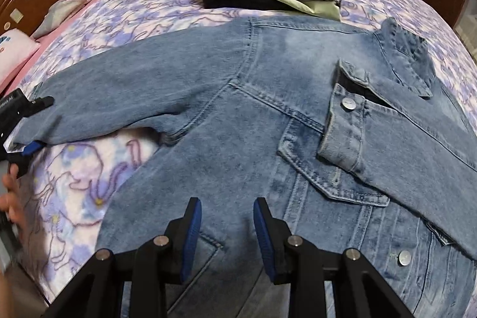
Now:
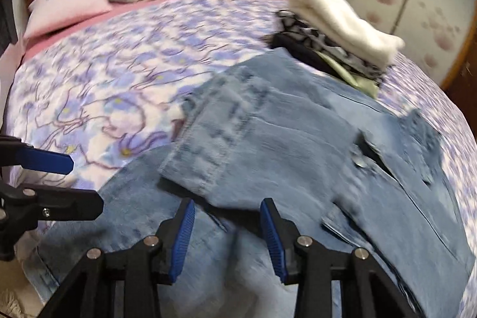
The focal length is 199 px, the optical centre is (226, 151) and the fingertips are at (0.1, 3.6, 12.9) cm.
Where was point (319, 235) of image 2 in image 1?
[325, 211]
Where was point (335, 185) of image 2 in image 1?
[331, 144]
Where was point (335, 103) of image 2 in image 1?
[297, 43]
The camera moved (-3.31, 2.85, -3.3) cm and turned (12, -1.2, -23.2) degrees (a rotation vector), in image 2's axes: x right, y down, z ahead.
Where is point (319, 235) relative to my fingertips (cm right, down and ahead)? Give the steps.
In image 1: (325, 211)
Lens distortion: large, but it has little effect on this depth
Corrected for the turn = (325, 211) rotated by (-12, 1.2, 23.2) degrees = (297, 301)
Parallax in y = 301 - 235 = 66 px
Pixels from centre = 301 - 151 = 150 px
Depth = (focal length · move down - pixels from centre · move ahead) / parallax = (199 · 2.85 - 150 · (-3.3)) / 66 = (567.15 - (-495)) / 66 = 1062.15 / 66 = 16.1 cm
Right of the camera ≈ 8.7 cm
Down from the camera ≈ 7.9 cm
Offset = (right, down, depth) - fingertips = (8.7, 7.9, 16.1) - (0.1, 3.6, 12.9) = (8.6, 4.3, 3.2) cm
If I closed now, would that point be between the fingertips? no
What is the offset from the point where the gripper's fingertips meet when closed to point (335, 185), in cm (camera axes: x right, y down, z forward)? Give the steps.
In image 1: (331, 144)
Lens distortion: large, but it has little effect on this depth
Corrected for the turn = (331, 144) rotated by (-12, 1.2, 23.2) degrees = (326, 230)
Parallax in y = 230 - 185 = 45 px
Pixels from centre = 230 - 151 = 79 px
Depth = (focal length · move down - pixels from centre · move ahead) / parallax = (199 · 2.85 - 79 · (-3.3)) / 45 = (567.15 - (-260.7)) / 45 = 827.85 / 45 = 18.4 cm
Right of the camera ≈ 11.4 cm
Down from the camera ≈ 3.5 cm
Offset = (right, down, depth) - fingertips = (11.4, 3.5, 18.4) - (0.1, 3.6, 12.9) = (11.3, -0.1, 5.5) cm
If I closed now, would that point be between the fingertips? no
